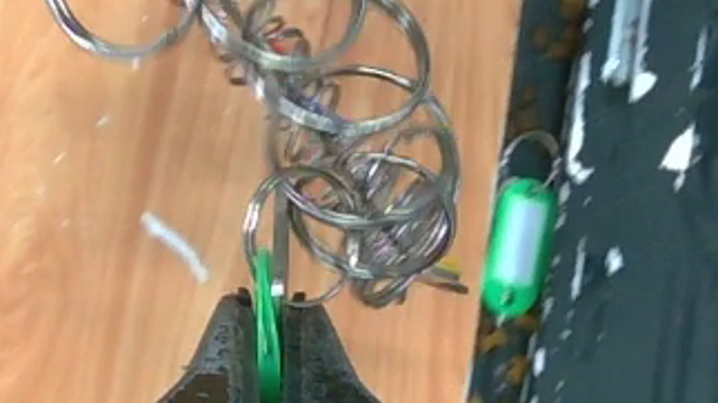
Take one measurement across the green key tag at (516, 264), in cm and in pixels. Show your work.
Actual size ≈ 5.0 cm
Opposite edges: (507, 316), (532, 178)
Apparent size = √((532 − 507)² + (316 − 178)²) = 140 px
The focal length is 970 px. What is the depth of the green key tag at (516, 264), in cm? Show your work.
Distance = focal length × actual size ÷ apparent size = 970 × 5.0 ÷ 140 = 34.6 cm
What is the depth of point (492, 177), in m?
0.340
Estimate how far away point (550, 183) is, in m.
0.342
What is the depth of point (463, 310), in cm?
33.4
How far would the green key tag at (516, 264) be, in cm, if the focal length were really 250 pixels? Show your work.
Distance = focal length × actual size ÷ apparent size = 250 × 5.0 ÷ 140 = 8.9 cm
